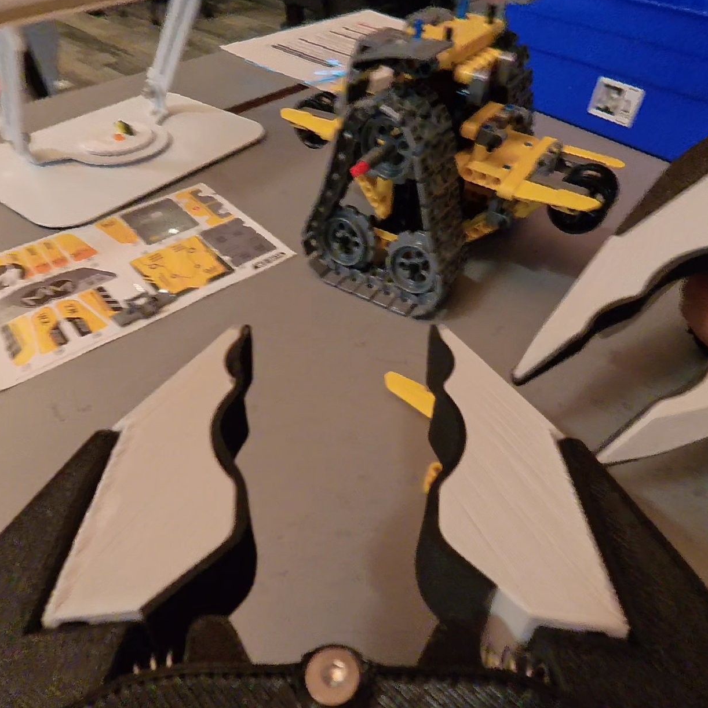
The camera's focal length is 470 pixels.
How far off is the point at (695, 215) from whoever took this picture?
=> 6.8 inches
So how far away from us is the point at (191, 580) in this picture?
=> 2.5 inches
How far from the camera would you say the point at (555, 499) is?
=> 3.1 inches
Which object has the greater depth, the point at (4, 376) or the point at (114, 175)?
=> the point at (114, 175)
